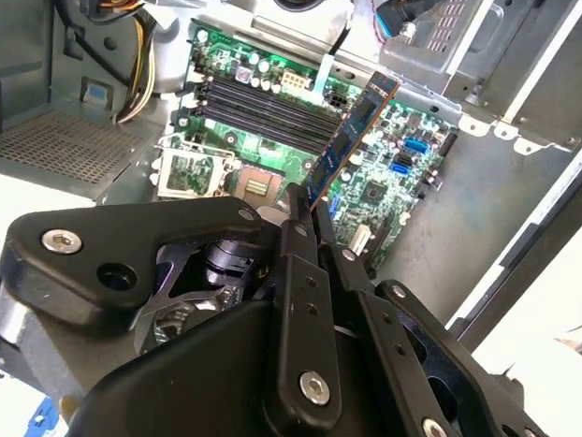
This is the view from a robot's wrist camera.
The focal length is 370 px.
Q1. Point column 220, row 154 is how far from the camera? Answer in a sentence.
A1. The picture puts point column 220, row 154 at a depth of 0.337 meters.

Q2. Point column 310, row 345 is how far from the camera? Answer in a sentence.
A2. The picture puts point column 310, row 345 at a depth of 0.074 meters.

Q3. Point column 419, row 270 is how far from the camera? Answer in a sentence.
A3. The picture puts point column 419, row 270 at a depth of 0.346 meters.

Q4. Point column 479, row 187 is how far from the camera? Answer in a sentence.
A4. The picture puts point column 479, row 187 at a depth of 0.297 meters.

Q5. Point column 309, row 212 is how far from the camera? Answer in a sentence.
A5. The picture puts point column 309, row 212 at a depth of 0.149 meters.

Q6. Point column 61, row 173 is how far from the camera? Answer in a sentence.
A6. The picture puts point column 61, row 173 at a depth of 0.216 meters.

Q7. Estimate depth: point column 196, row 26. Answer in a sentence.
A7. By my estimate, point column 196, row 26 is 0.292 meters from the camera.

